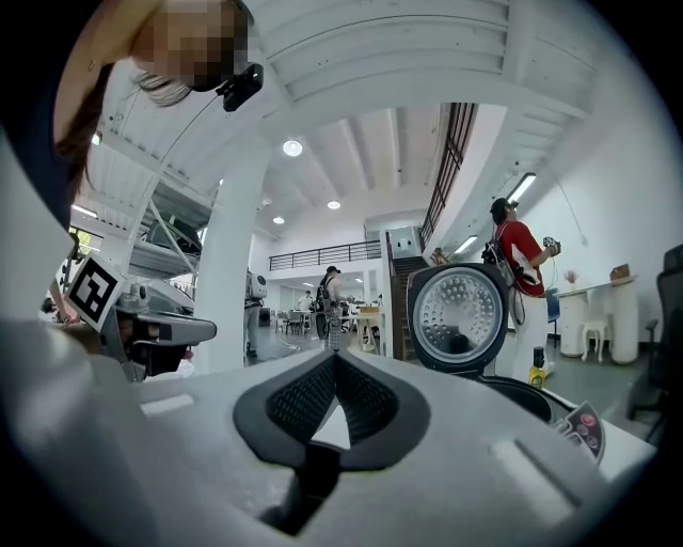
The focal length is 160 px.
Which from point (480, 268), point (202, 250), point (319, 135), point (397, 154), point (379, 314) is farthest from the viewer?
point (397, 154)

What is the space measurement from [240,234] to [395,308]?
83.78 inches

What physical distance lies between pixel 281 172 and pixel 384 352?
18.886 feet

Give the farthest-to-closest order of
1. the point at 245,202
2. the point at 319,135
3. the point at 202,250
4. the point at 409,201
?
the point at 409,201
the point at 319,135
the point at 245,202
the point at 202,250

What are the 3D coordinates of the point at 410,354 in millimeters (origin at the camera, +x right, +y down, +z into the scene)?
(1075, 1276, 2132)

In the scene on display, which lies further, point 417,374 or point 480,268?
point 480,268

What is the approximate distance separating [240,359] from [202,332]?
950mm

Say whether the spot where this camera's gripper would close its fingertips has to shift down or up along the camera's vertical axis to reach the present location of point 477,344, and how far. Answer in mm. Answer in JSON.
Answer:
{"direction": "down", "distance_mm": 133}

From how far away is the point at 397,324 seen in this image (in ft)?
7.226

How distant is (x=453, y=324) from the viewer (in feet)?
1.093

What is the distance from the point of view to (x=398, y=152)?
427.8cm

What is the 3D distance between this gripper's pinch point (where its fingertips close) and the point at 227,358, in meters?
1.047

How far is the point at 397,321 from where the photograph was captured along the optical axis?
2.211 meters

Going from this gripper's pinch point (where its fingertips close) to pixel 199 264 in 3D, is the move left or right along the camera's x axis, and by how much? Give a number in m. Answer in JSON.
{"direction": "left", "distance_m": 0.896}

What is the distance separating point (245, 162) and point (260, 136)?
43.2 centimetres

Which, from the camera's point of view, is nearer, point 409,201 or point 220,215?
point 220,215

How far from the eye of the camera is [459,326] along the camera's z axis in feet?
1.072

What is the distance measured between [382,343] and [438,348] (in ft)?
7.494

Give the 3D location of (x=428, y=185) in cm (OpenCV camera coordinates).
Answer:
(356.4, -332.3, 548.1)

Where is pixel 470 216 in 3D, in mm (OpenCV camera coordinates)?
(2515, -1010, 2495)

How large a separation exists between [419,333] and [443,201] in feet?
12.866

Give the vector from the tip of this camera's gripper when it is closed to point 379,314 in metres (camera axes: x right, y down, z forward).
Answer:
(0.638, 0.653, 2.294)

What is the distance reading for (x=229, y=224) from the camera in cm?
92.3

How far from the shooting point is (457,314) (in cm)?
33.2

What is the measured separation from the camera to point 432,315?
351mm

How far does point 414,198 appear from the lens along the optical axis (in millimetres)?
5653

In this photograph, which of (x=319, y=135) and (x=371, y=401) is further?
(x=319, y=135)
